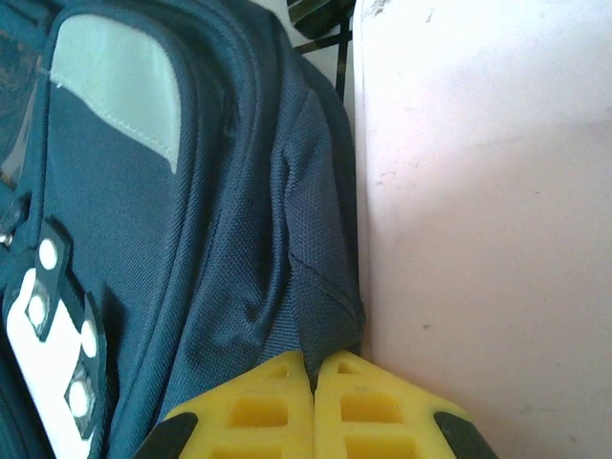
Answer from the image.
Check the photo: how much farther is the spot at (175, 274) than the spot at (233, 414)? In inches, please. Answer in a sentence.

The gap is 1.5 inches.

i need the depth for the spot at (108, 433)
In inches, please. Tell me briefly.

Depth: 5.5 inches.

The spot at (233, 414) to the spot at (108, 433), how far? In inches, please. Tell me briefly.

Looks like 4.1 inches.

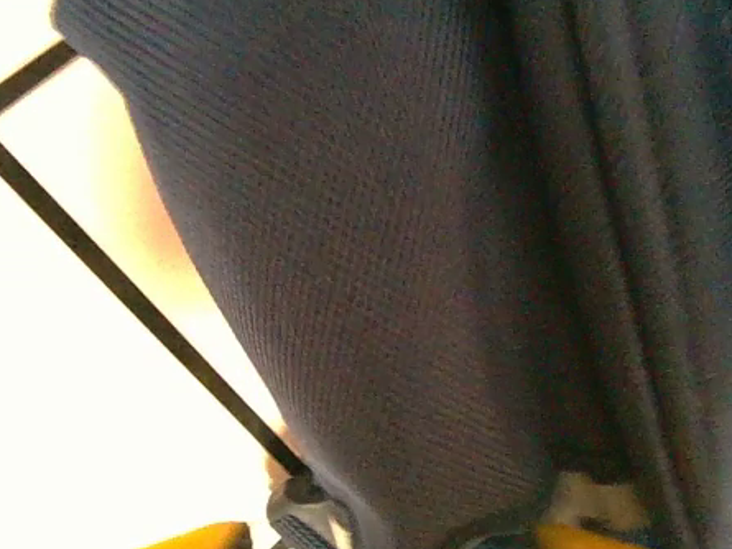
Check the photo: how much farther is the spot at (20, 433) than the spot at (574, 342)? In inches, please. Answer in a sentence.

The gap is 0.9 inches.

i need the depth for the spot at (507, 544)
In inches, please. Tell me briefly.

Depth: 3.4 inches.

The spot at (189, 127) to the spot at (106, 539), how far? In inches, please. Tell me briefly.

Looks like 3.5 inches.

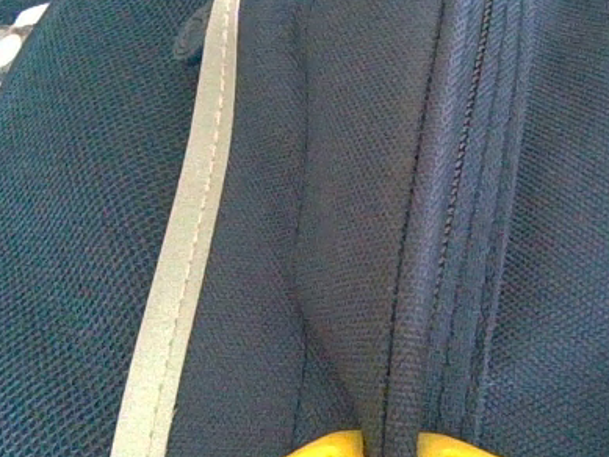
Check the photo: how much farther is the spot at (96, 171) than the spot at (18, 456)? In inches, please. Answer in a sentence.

The gap is 0.8 inches.

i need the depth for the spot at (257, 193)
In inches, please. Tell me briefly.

Depth: 5.0 inches.

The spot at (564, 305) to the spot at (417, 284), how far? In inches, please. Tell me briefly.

Looks like 1.4 inches.

